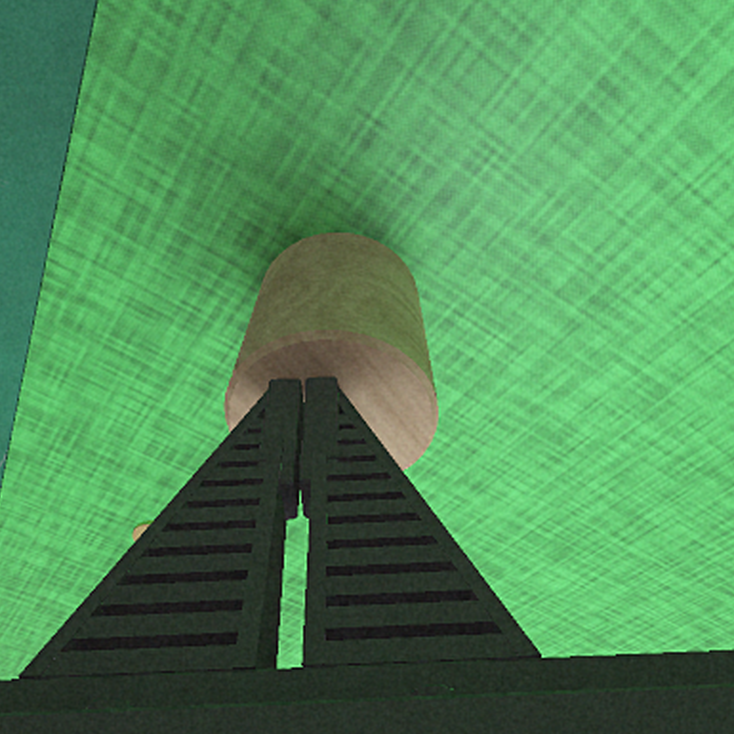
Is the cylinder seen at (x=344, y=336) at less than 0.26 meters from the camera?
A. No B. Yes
B
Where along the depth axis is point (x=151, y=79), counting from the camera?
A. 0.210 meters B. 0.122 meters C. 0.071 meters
B
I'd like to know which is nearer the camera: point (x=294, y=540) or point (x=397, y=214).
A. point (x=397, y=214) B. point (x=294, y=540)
A
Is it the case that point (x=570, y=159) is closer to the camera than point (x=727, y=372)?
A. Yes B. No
A
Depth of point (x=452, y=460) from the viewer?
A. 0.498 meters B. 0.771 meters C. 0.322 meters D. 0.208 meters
D
